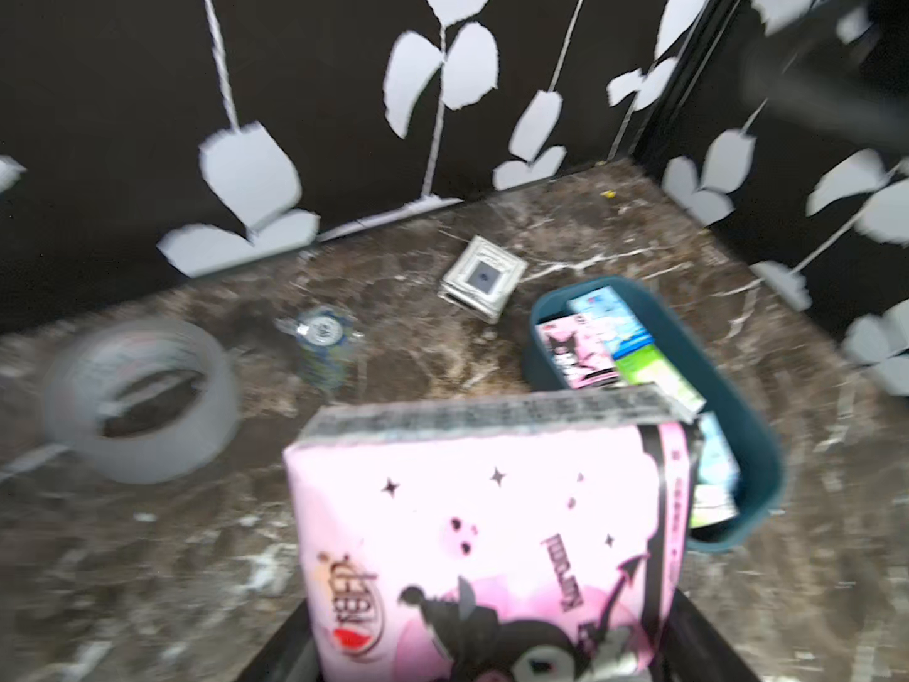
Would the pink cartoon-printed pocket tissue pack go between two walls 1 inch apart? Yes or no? No.
